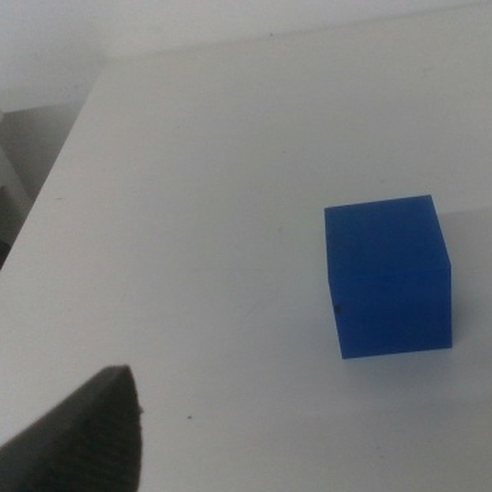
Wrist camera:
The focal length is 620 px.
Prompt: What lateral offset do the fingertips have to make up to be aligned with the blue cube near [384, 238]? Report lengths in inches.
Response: right 1.0 inches

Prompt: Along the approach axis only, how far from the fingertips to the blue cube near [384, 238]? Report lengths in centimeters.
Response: about 13.1 centimeters

